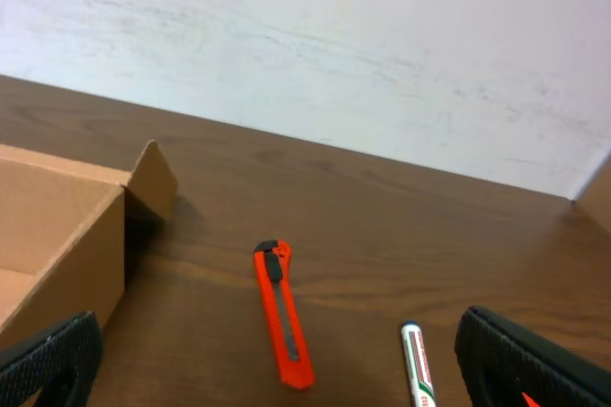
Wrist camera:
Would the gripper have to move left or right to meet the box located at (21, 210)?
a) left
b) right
a
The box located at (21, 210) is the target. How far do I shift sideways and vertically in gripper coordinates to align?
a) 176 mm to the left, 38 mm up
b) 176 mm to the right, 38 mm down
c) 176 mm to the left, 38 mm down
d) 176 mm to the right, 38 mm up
c
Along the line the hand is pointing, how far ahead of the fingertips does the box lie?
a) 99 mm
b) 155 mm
b
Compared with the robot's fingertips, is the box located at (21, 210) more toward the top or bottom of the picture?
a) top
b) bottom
a
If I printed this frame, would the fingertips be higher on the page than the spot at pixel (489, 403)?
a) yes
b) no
a
